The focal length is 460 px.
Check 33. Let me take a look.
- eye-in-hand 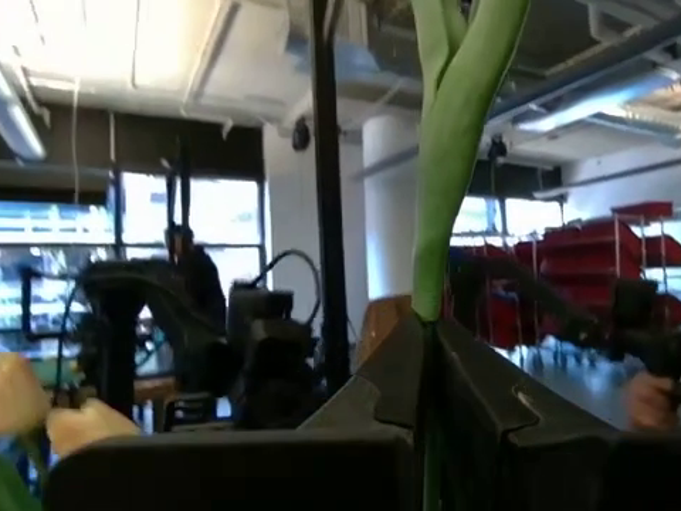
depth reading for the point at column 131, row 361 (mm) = 691
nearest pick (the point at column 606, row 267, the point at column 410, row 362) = point at column 410, row 362
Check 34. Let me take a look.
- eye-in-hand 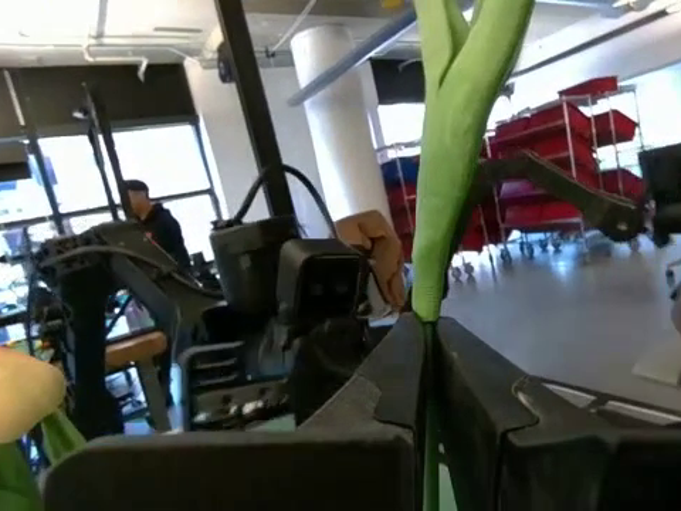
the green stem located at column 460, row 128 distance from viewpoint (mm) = 89
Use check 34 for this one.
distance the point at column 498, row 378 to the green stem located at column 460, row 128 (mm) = 48
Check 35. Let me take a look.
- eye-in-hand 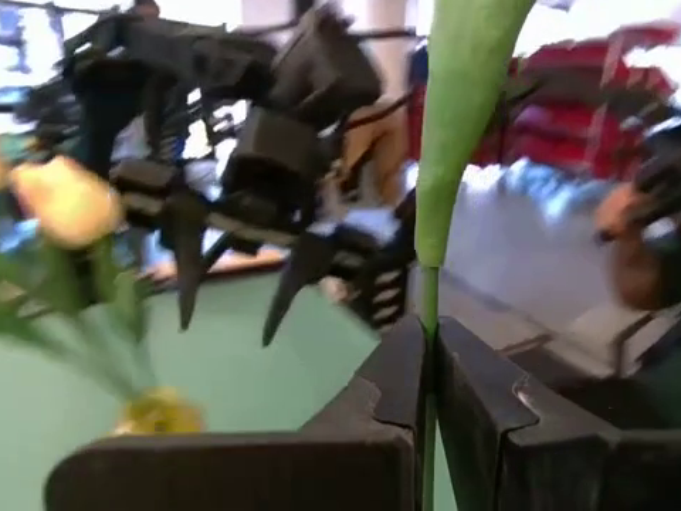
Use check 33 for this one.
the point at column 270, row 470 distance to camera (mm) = 36
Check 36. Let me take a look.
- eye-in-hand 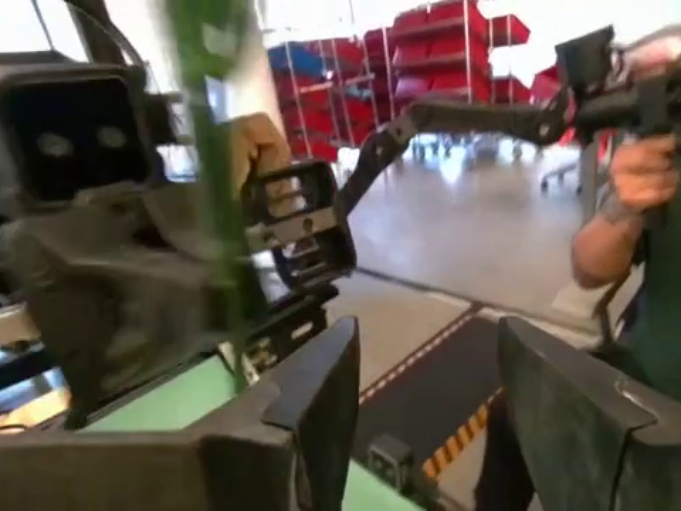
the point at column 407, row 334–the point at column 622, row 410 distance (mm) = 2353
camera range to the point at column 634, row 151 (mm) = 360
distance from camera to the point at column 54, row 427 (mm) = 694
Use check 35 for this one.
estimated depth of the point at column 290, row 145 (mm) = 309
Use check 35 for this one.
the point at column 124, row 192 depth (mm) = 312
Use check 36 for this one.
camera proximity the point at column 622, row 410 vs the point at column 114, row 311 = point at column 622, row 410
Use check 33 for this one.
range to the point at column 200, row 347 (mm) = 515
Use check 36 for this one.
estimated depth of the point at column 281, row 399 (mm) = 68
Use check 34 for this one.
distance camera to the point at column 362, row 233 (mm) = 2648
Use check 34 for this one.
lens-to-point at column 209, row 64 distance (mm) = 4611
